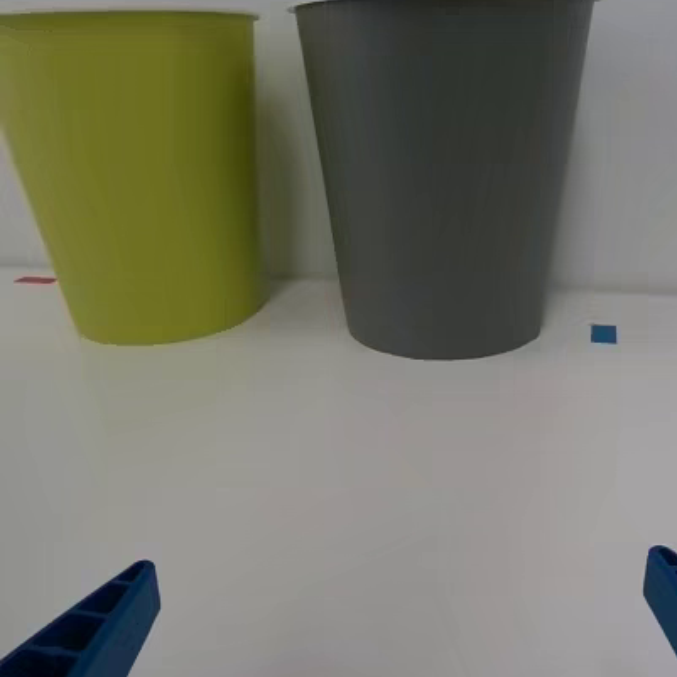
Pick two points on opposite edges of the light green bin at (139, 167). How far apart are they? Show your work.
Actual span ≈ 22.6 cm
Opposite edges: (127, 10), (132, 343)
Span in the image = √((132 − 127)² + (343 − 10)²) = 333 px
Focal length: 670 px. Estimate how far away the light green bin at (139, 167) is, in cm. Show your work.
Distance from the camera = focal length × actual span ÷ span in the image = 670 × 22.6 ÷ 333 = 45.5 cm
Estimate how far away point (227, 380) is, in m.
0.45
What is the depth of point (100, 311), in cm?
50.0
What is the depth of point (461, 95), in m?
0.38
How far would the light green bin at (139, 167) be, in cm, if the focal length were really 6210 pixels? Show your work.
Distance from the camera = focal length × actual span ÷ span in the image = 6210 × 22.6 ÷ 333 = 421.5 cm
